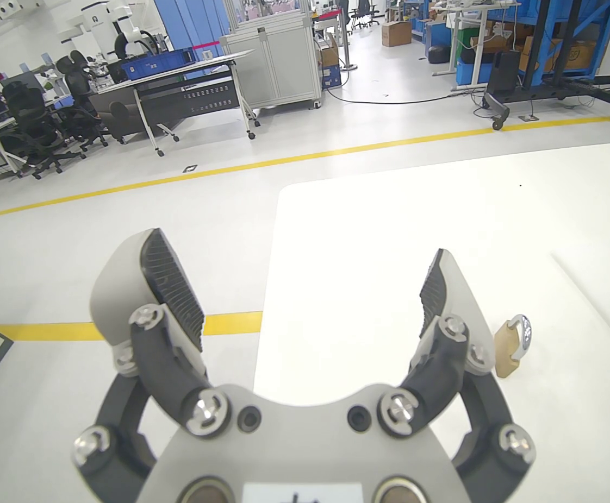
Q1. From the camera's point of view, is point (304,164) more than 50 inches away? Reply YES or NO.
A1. YES.

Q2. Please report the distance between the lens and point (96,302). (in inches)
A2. Close to 3.3 inches.

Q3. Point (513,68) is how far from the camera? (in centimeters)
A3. I'd estimate 175.0 centimeters.

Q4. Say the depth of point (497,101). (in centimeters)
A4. It's roughly 177.7 centimeters from the lens.

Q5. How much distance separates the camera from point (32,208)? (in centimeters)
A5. 237.7 centimeters from the camera.

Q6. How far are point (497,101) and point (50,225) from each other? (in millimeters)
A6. Estimated: 3646 millimeters.

